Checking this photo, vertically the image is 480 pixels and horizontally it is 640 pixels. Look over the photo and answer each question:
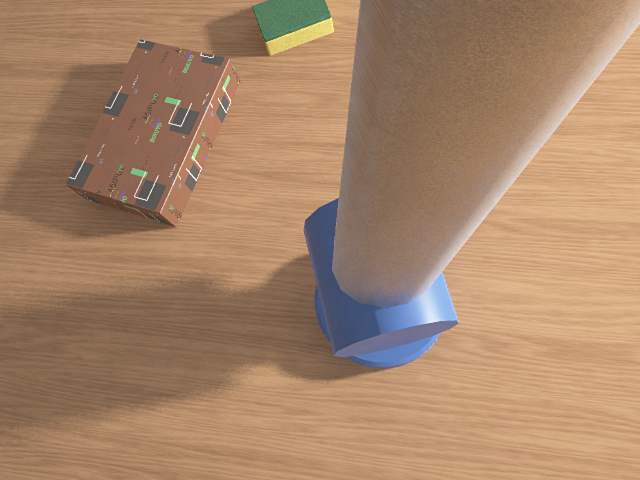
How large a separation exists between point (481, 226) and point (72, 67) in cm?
60.1

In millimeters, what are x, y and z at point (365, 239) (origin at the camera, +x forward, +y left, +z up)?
(286, -25, 0)

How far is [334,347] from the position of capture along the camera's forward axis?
426 mm

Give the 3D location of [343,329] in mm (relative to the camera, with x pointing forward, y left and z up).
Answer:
(408, -18, -70)

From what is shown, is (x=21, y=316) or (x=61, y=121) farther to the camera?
(x=61, y=121)

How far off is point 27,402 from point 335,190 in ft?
1.414

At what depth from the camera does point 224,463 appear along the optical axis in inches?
21.56

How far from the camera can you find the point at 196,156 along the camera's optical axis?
0.638m

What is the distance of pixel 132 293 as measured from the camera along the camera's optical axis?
2.039ft

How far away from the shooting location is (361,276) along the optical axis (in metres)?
0.343

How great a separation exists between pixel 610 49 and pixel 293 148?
0.528m

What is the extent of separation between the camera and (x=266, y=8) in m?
0.685

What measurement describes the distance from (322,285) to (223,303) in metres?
0.208

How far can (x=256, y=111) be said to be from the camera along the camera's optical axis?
677 millimetres

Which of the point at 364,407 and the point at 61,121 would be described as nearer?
the point at 364,407

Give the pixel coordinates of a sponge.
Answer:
[292,22]

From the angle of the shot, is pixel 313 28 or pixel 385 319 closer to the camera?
pixel 385 319

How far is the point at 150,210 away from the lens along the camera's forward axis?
1.964 feet
